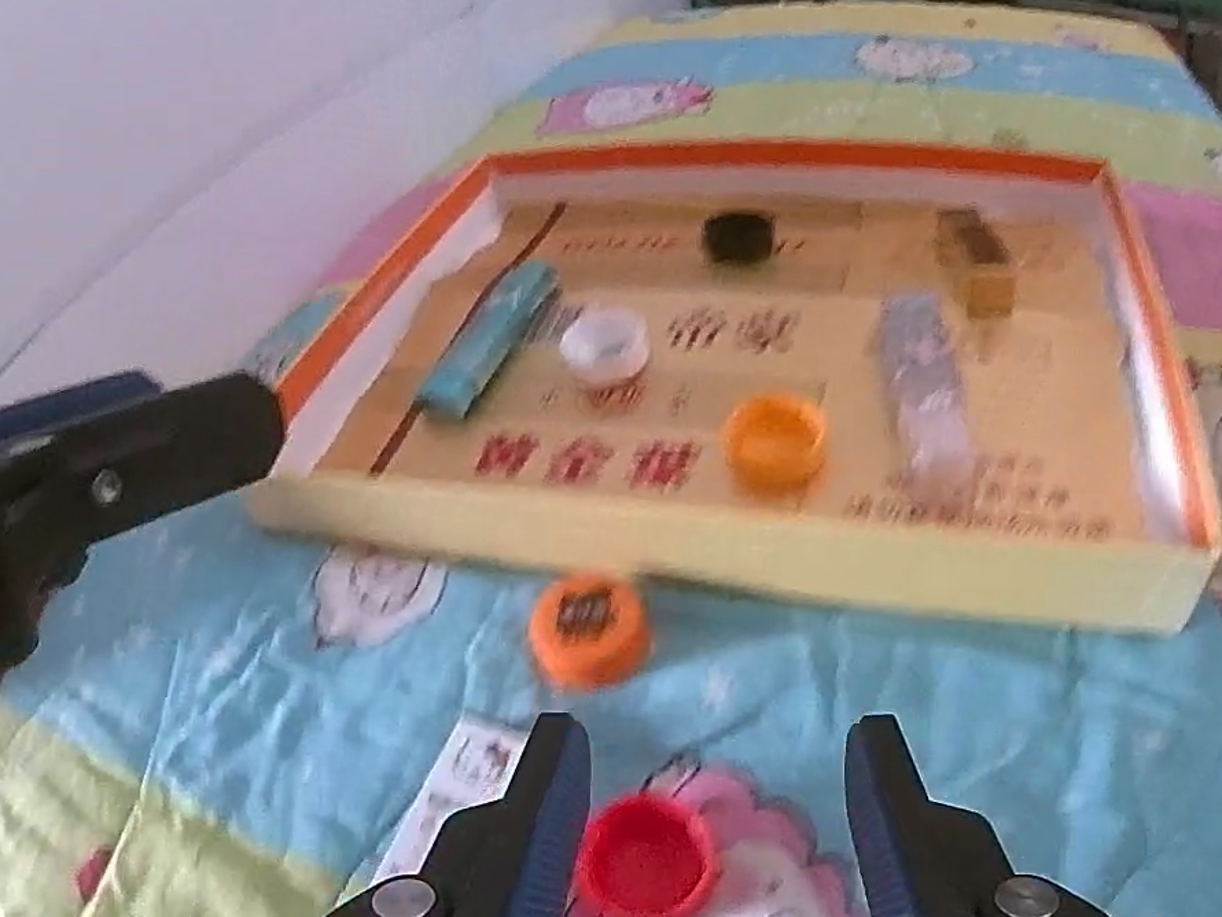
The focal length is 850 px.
Q: Do you know how wide the cap at (589, 633) is?
[A] 0.057 m
[B] 0.031 m
A: B
